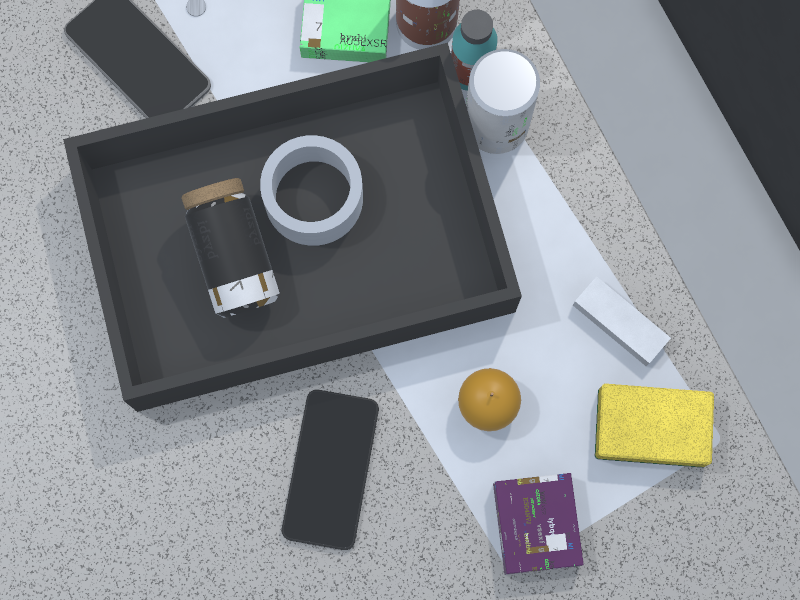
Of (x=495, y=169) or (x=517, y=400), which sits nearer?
(x=517, y=400)

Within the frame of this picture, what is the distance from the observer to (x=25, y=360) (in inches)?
56.48

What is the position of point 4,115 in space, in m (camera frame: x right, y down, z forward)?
(-0.399, -0.186, 1.488)

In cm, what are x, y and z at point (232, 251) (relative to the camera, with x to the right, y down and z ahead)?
(-15.7, -4.5, 137.8)

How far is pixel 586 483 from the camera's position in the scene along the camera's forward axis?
1.411m

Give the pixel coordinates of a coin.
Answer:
(196,7)

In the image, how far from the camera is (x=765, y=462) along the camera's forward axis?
141.6 cm

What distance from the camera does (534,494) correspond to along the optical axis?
138.0cm

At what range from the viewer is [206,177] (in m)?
1.471

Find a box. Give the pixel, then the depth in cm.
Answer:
(538, 523), 137.4 cm

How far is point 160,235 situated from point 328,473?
29.0 cm

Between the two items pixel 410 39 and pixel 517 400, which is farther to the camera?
pixel 410 39

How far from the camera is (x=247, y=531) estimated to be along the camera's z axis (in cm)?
140.0

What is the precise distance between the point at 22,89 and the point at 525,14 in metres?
0.518

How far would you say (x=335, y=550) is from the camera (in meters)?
1.397

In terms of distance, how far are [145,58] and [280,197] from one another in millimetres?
200

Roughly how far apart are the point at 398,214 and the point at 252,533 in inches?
13.49

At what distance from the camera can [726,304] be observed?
2123mm
